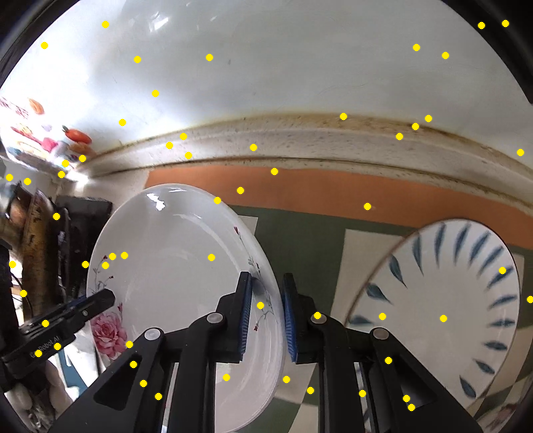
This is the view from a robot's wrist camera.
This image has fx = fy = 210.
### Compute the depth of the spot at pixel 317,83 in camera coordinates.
9.9 centimetres or so.

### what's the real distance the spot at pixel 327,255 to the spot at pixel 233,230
Estimated: 7.6 centimetres.

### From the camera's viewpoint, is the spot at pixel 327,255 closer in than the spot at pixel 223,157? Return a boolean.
True

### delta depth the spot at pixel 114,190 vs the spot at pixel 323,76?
18.9 centimetres behind.

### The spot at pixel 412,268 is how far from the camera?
The camera is 12.5 centimetres from the spot at pixel 412,268.

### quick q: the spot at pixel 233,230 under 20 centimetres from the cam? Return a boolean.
True

